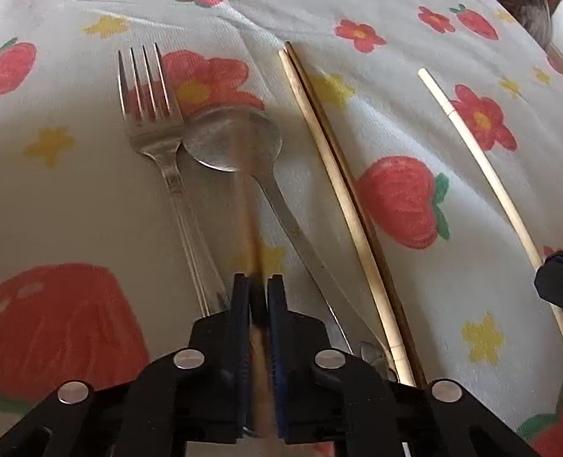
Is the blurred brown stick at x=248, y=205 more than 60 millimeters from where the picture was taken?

yes

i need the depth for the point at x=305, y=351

89 millimeters

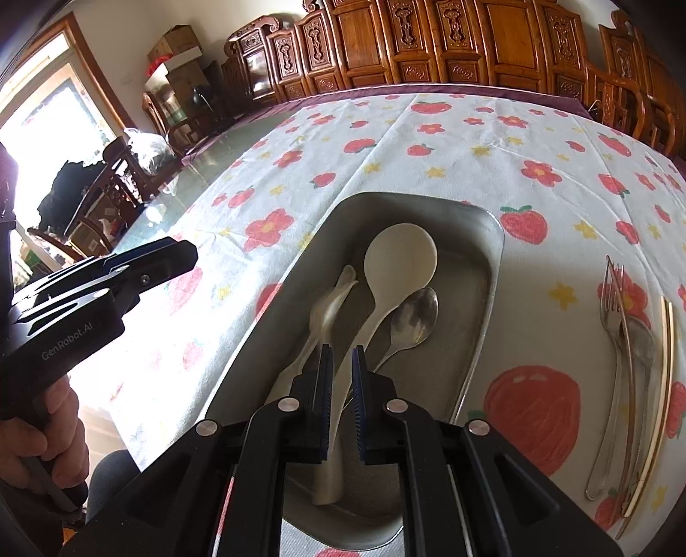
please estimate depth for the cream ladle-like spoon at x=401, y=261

185 millimeters

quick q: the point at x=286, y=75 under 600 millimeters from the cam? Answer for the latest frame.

no

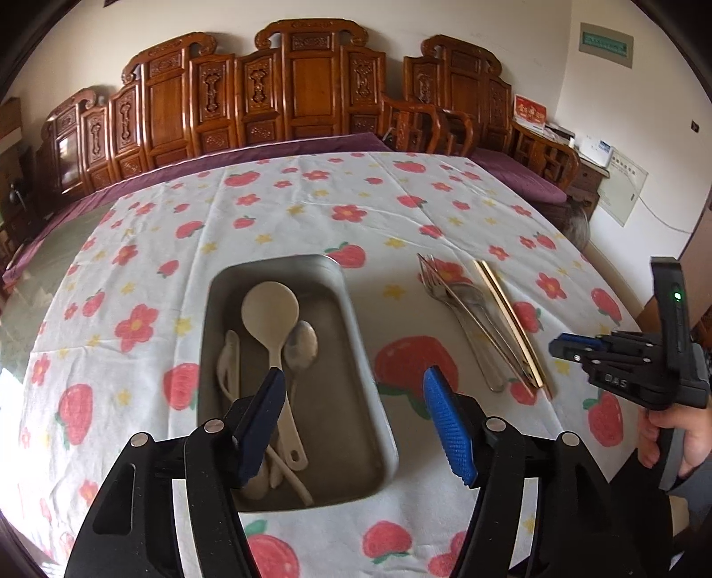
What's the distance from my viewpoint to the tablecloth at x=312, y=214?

405 millimeters

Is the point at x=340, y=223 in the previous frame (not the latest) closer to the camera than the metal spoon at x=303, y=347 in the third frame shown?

yes

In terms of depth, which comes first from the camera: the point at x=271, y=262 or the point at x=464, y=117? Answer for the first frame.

the point at x=271, y=262

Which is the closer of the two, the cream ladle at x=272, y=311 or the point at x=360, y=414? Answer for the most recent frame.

the point at x=360, y=414

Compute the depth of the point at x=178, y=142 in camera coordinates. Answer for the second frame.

1234 millimeters

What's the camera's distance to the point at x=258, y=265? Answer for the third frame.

247 millimeters

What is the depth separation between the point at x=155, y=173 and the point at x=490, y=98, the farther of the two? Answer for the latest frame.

205 millimeters

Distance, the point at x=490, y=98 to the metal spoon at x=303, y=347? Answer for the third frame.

1673 millimeters

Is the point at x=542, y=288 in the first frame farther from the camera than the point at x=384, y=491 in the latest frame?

no

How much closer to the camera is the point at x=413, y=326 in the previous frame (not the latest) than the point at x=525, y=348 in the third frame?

81 millimeters

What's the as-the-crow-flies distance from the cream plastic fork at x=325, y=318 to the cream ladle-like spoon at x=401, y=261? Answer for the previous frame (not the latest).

68 millimeters

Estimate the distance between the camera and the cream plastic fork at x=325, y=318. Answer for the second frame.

190 millimeters

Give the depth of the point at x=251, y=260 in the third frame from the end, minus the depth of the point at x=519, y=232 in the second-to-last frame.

-48 millimeters

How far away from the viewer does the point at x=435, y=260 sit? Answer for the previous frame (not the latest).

175 millimeters

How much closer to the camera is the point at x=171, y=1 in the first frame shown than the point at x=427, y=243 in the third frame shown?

164 millimeters

